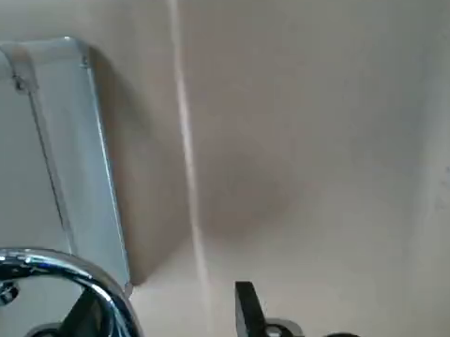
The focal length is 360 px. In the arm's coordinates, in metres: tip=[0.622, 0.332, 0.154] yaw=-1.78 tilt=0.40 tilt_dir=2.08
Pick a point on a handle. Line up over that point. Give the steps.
Handle: at (81, 266)
Spot straight below the gripper: (240, 170)
Error right in the image ~ -0.029 m
Error up in the image ~ 0.024 m (as if seen from straight overhead; perspective puts the point's pixel below the landing spot)
Image right, in the arm's axes = (cos(yaw), sin(yaw)) = (cos(-1.78), sin(-1.78)) = (-0.208, -0.978)
Image up, in the arm's axes = (-sin(yaw), cos(yaw)) = (0.978, -0.208)
Move = error right * image right + error up * image up = -0.029 * (-0.208, -0.978) + 0.024 * (0.978, -0.208) = (0.030, 0.023) m
Goal = tip + move = (0.622, 0.332) + (0.030, 0.023) = (0.652, 0.355) m
Distance to move = sqrt(0.030**2 + 0.023**2) = 0.038 m
Already lined up (within 0.02 m)? 0.038 >= 0.02, so no
